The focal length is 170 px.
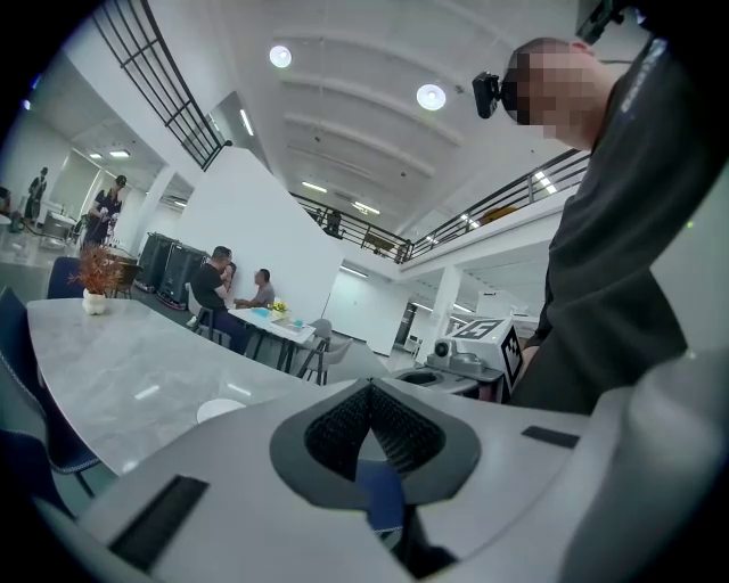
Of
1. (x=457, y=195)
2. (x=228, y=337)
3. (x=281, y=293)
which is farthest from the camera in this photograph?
(x=457, y=195)

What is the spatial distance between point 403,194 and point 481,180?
2.526 meters

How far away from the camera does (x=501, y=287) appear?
316.2cm

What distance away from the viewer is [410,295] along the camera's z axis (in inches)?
242.48

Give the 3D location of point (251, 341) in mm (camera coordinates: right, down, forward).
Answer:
(-1284, 530, 1661)

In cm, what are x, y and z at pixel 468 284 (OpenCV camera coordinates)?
(231.9, -21.2, 359.5)

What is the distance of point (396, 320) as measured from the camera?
6.072 metres

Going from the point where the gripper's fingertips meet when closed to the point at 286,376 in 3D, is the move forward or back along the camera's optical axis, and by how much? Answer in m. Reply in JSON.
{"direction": "forward", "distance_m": 0.591}

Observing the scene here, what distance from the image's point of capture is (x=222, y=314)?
1416mm

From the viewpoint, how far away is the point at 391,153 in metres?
3.925

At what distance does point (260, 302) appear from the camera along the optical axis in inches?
95.83

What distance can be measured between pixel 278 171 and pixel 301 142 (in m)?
1.607

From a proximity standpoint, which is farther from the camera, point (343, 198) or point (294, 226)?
point (343, 198)

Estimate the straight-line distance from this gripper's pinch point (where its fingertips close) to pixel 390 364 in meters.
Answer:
5.912

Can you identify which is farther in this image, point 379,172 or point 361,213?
point 361,213

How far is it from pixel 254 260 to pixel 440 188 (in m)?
4.980

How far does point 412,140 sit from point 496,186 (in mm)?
2351

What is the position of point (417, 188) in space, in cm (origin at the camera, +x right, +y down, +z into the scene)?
(157.9, -330.4, 480.2)

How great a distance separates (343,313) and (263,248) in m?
3.445

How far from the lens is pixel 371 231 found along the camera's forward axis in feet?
17.791

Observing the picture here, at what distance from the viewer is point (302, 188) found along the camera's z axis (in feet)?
18.732

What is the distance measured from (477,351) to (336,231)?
5484 mm

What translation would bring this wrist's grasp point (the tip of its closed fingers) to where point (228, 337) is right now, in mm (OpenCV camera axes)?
(-1428, 401, 1344)

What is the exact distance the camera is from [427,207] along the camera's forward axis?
4.762 metres

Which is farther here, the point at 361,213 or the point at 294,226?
the point at 361,213

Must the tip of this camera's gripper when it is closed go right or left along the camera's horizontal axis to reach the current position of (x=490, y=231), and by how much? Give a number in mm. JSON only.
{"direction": "right", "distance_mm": 1631}

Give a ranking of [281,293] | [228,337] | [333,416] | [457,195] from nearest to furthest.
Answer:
[333,416] → [228,337] → [281,293] → [457,195]
